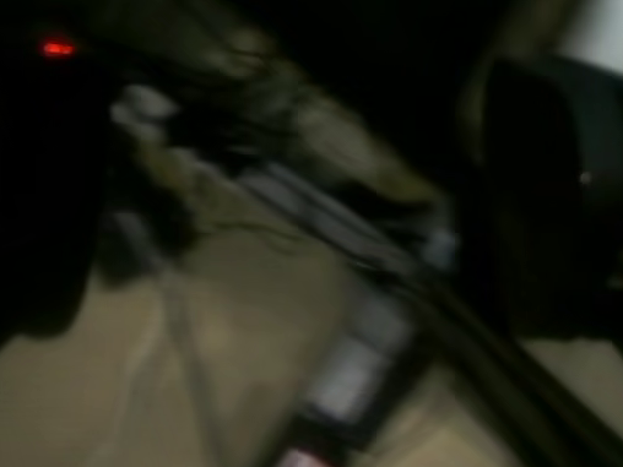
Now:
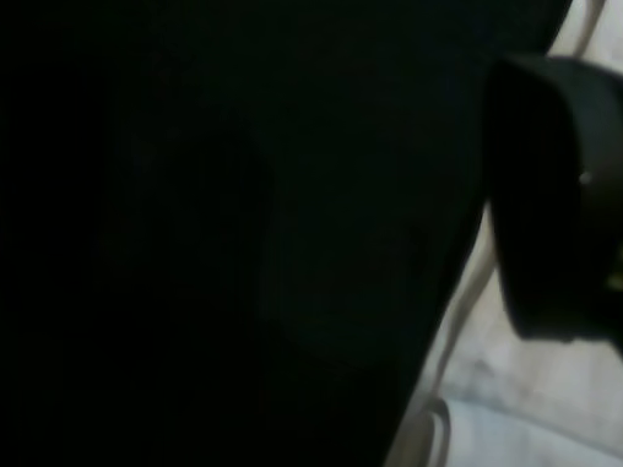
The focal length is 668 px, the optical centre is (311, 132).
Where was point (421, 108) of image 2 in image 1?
out of view
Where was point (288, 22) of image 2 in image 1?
out of view
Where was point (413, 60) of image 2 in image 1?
out of view
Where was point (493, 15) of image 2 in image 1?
out of view
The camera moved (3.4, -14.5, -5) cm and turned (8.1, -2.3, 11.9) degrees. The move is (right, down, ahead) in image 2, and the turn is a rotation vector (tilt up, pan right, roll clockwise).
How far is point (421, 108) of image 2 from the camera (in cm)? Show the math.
In image 1: out of view, so can't triangulate
Estimated depth ≈ 20.4 cm
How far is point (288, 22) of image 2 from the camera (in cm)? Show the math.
In image 1: out of view, so can't triangulate
Estimated depth ≈ 20.4 cm
